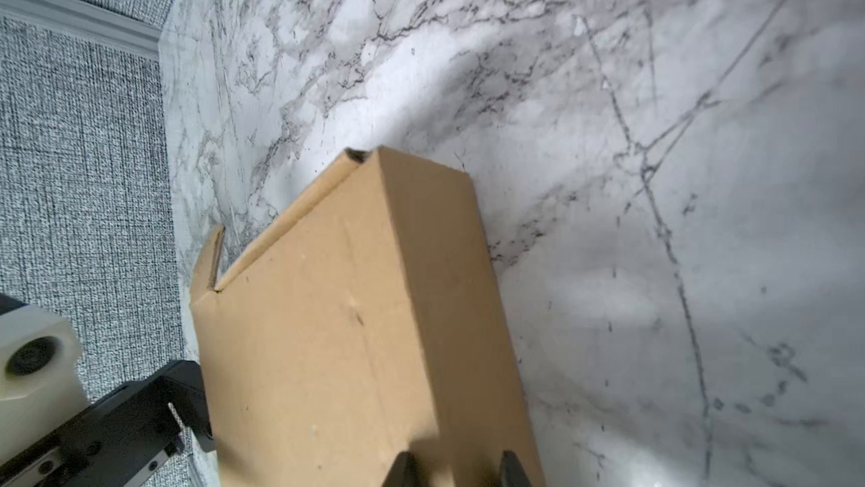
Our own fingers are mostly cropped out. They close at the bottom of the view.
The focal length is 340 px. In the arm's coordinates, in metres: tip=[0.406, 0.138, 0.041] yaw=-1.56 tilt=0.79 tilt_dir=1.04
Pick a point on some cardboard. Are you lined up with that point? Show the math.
Cardboard: pixel (358, 360)
Where the gripper would land if it went straight down: (465, 476)
Offset right in the picture ≈ -0.033 m
Offset up in the picture ≈ 0.027 m
Picture right, in the arm's axes = (cos(yaw), sin(yaw)) = (cos(-1.56), sin(-1.56)) = (0.011, -1.000)
Picture up, in the arm's axes = (-sin(yaw), cos(yaw)) = (1.000, 0.011)
Move = offset right · picture right + offset up · picture up = -0.033 · (0.011, -1.000) + 0.027 · (1.000, 0.011) = (0.027, 0.033) m
Goal = tip + move = (0.406, 0.138) + (0.027, 0.033) = (0.433, 0.171) m
Distance to move = √(0.027² + 0.033²) = 0.043 m
Lined up (within 0.02 m)? 0.043 ≥ 0.02, so no
